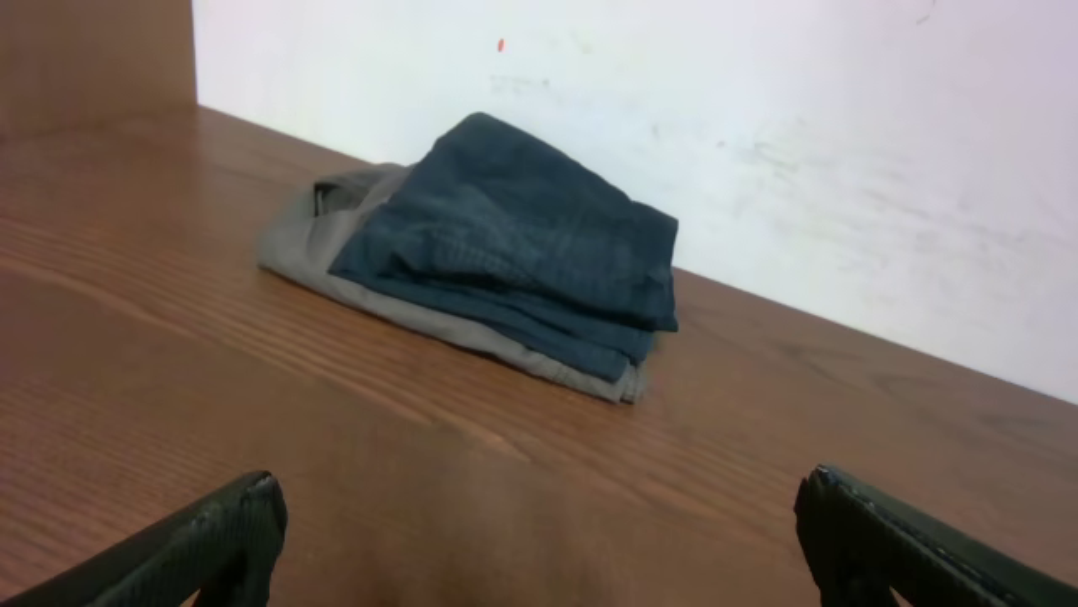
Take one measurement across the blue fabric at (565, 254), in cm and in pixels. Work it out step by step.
Real span: about 22.7 cm
Edge pixels: (400, 190), (673, 297)
Apparent span = sqrt((673 - 400)^2 + (297 - 190)^2) = 293 px
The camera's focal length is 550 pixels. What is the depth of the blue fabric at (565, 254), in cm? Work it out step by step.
Depth = focal length * real span / apparent span = 550 * 22.7 / 293 = 42.6 cm
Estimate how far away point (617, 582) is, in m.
0.274
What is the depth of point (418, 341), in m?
0.391
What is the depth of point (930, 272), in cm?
55.1
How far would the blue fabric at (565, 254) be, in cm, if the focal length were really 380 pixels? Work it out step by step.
Depth = focal length * real span / apparent span = 380 * 22.7 / 293 = 29.4 cm
